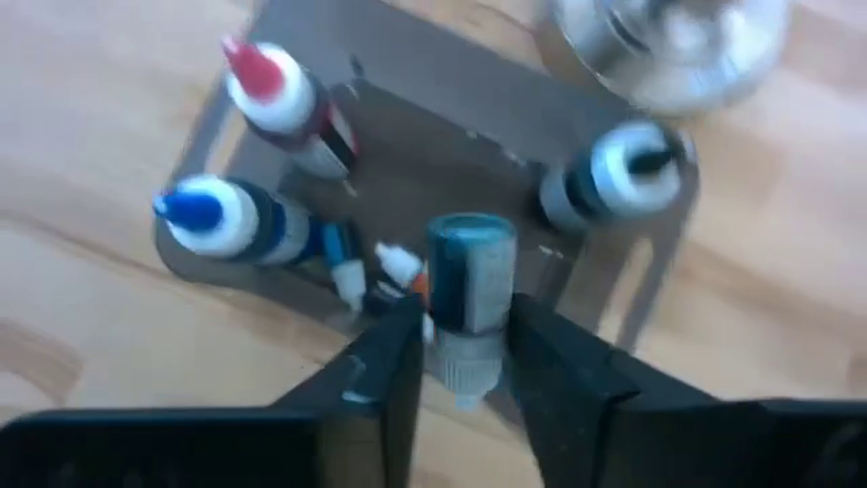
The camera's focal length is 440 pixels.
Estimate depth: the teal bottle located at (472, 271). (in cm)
8.9 cm
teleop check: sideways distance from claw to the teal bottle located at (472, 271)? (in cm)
Left: 0.2 cm
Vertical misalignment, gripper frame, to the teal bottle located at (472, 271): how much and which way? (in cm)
Up: 1.9 cm
